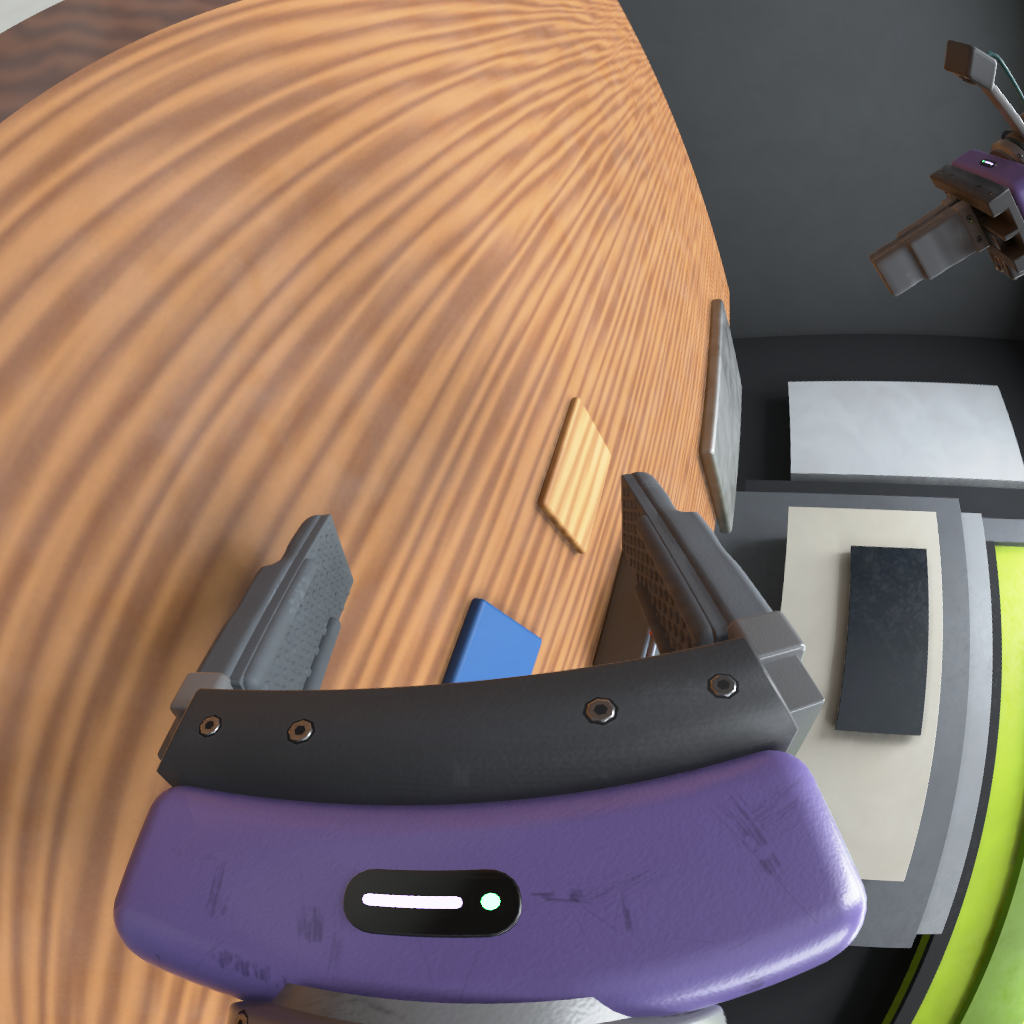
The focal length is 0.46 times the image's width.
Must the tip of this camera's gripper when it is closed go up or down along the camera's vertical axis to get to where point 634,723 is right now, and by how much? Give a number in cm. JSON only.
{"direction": "down", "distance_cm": 2.1}

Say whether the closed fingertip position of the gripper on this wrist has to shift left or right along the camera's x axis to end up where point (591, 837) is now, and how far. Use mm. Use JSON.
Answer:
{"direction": "right", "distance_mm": 20}

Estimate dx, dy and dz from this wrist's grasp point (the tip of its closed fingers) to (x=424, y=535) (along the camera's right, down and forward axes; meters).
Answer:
(-0.033, 0.006, 0.082)

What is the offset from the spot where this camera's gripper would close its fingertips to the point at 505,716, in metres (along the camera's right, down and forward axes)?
(0.010, 0.021, -0.094)

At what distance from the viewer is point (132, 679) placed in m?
0.115

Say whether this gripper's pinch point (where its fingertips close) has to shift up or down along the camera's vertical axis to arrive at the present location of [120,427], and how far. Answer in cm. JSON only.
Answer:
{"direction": "up", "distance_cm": 3.4}

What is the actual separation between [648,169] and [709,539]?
745 millimetres

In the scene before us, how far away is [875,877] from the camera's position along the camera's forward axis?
882mm

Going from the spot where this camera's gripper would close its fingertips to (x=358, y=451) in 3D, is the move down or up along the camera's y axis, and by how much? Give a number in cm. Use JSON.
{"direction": "up", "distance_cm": 3.3}

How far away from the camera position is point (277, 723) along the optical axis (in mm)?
60

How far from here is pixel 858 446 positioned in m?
2.357

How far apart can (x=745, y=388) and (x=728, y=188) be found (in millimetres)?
1567

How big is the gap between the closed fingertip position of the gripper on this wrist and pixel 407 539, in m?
0.083

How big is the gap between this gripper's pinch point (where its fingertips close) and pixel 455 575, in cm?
10.8

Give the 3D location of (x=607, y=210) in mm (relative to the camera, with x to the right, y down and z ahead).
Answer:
(104, -330, 431)

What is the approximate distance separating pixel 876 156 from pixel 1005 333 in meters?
1.964

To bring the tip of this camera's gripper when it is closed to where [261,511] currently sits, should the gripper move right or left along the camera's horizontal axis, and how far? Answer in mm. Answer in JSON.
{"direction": "left", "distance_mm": 84}

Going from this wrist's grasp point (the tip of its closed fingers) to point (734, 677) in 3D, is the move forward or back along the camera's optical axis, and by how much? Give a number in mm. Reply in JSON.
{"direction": "back", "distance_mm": 95}

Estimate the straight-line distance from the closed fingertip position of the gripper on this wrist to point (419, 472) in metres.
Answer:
0.089

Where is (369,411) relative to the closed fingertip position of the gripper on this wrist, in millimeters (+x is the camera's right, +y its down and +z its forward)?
(-54, -52, 49)
